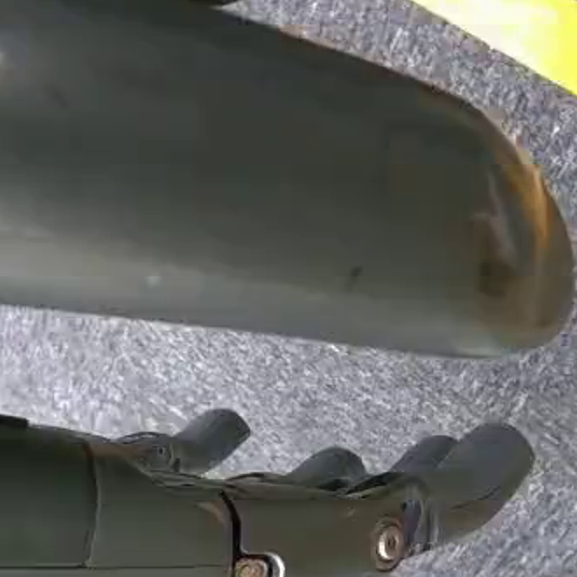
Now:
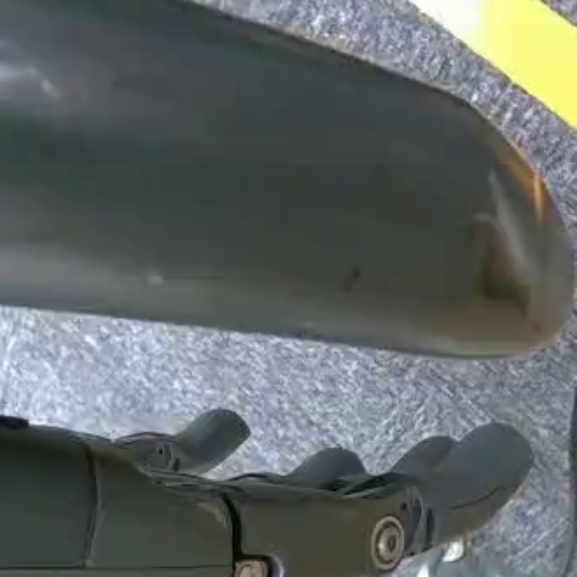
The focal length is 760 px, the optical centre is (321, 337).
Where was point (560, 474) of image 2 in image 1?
out of view
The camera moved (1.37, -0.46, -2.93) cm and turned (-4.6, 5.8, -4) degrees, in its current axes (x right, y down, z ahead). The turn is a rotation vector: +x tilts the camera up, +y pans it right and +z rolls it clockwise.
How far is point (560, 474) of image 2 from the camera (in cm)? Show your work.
In image 1: out of view, so can't triangulate
Estimated depth: about 83.4 cm
